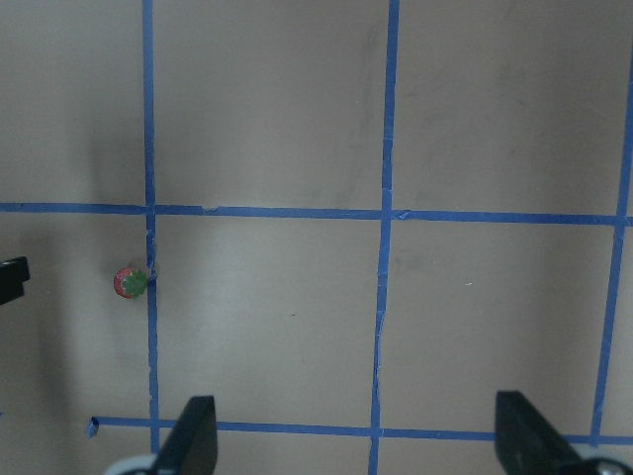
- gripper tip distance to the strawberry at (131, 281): 36 cm.
